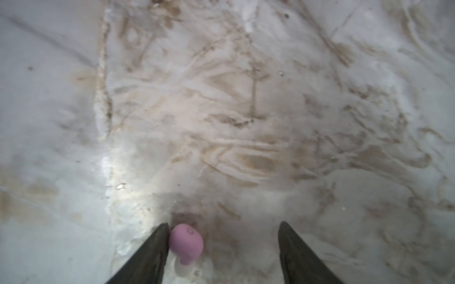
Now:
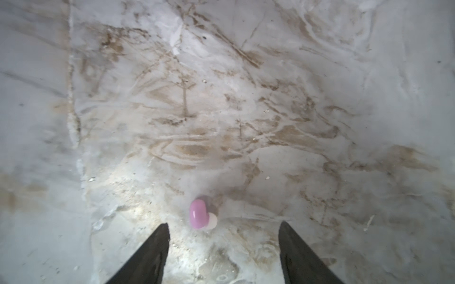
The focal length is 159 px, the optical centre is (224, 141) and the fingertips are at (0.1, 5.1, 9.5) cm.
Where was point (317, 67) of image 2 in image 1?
[415, 76]
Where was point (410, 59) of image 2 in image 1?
out of view
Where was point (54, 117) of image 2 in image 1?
[77, 92]
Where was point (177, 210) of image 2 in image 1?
[230, 239]
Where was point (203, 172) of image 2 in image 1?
[267, 193]
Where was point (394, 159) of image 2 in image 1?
out of view
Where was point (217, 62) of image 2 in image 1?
[299, 50]
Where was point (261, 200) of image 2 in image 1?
[332, 235]
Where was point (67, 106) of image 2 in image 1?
[96, 80]
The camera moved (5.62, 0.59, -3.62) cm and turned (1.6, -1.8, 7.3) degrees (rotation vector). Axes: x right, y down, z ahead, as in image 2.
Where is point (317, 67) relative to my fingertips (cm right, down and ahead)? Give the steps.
Match in image 1: (415, 76)
Lens distortion: small
With the camera's turn undone = (415, 76) rotated by (-1.6, 1.8, -7.3) degrees = (415, 54)
Shift in x = 415 - 317 = 98 px
Pixels from centre = 415 - 224 = 191 px
Depth = (focal length * move right - pixels from centre * move ahead) / shift = (159 * 5.62 - 191 * (-3.62)) / 98 = (893.58 - (-691.42)) / 98 = 1585 / 98 = 16.2 cm
Right of the camera ≈ 9.5 cm
Down from the camera ≈ -7.0 cm
Offset = (right, down, depth) - fingertips = (9.5, -7.0, 16.2) - (0.1, 5.1, 9.5) = (9.4, -12.1, 6.7) cm
Between the fingers? no
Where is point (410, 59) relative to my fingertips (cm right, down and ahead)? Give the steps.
Match in image 1: out of view, so can't triangulate
Depth by eye ≈ 17.0 cm
Right of the camera ≈ 20.0 cm
Down from the camera ≈ -8.2 cm
Offset = (right, down, depth) - fingertips = (20.0, -8.2, 17.0) - (0.1, 5.1, 9.5) = (19.9, -13.3, 7.5) cm
Between the fingers? no
